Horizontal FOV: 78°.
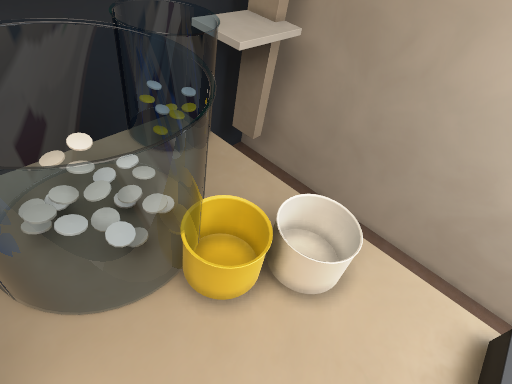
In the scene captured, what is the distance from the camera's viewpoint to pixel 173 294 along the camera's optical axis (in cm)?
63.1

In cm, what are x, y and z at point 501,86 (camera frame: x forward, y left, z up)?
(117.5, -91.8, 39.4)

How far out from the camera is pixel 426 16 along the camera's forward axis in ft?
4.035

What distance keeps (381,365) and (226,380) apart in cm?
29.6

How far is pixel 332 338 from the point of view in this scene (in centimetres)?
62.1

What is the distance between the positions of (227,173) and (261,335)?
1.519 ft

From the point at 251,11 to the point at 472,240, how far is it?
1.498 m

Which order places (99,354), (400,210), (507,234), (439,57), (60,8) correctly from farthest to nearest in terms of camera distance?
1. (400,210)
2. (507,234)
3. (439,57)
4. (60,8)
5. (99,354)

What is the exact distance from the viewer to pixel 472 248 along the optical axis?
1.523 m

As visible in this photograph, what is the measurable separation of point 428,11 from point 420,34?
0.268ft

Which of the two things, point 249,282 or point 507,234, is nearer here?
point 249,282

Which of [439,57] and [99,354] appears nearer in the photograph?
[99,354]

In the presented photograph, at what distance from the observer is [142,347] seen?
55.4 cm

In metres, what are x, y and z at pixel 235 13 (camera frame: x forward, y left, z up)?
(1.381, 0.090, 0.784)

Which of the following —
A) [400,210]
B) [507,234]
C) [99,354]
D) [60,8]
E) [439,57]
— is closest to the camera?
[99,354]

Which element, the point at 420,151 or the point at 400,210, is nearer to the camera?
the point at 420,151

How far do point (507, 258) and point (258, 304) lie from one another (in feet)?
4.572

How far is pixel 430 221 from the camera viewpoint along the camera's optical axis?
1.604 metres

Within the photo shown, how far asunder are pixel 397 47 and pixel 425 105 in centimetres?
27.8

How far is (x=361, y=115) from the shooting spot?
1.592 metres

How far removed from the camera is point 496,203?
136.5cm

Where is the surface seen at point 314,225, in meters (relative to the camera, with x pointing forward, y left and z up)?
(0.780, -0.145, -0.083)

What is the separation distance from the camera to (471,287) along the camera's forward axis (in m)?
1.618
